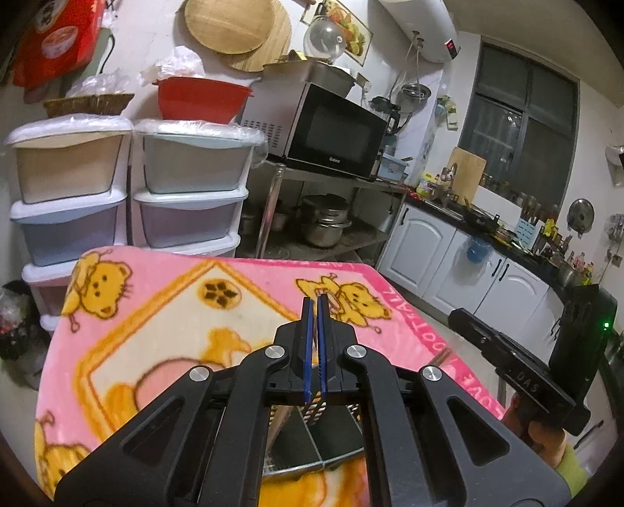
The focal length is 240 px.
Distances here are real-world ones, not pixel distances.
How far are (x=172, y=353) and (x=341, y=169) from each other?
0.771 m

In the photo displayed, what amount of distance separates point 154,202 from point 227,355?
0.387 meters

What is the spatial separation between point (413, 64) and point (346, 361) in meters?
2.238

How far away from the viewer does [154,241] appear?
0.556 metres

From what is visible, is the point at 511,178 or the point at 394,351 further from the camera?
the point at 511,178

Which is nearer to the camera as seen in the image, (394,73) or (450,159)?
(394,73)

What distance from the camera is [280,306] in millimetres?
471

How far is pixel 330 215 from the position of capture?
1.036 m

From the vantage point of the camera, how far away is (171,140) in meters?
0.414

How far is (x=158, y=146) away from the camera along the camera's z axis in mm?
422

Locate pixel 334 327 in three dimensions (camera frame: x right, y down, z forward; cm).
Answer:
(1.0, 3.2, 9.5)

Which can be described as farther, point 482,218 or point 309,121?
point 482,218

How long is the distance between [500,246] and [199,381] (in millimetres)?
1688

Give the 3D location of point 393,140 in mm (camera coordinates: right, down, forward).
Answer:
(543, -714, 1416)

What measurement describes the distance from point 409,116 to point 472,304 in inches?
59.10

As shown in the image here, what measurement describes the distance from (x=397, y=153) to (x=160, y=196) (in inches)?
71.34

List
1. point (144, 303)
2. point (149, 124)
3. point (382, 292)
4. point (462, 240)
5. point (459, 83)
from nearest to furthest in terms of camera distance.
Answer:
1. point (144, 303)
2. point (149, 124)
3. point (382, 292)
4. point (462, 240)
5. point (459, 83)

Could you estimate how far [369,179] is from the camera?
1.122 metres

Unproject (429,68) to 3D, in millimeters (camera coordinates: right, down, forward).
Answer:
(1002, -1523, 1416)

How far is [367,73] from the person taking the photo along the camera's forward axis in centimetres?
123.9

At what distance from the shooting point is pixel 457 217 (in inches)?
55.11

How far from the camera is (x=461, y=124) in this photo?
1.626m

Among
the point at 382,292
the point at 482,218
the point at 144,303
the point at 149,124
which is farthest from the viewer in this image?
the point at 482,218
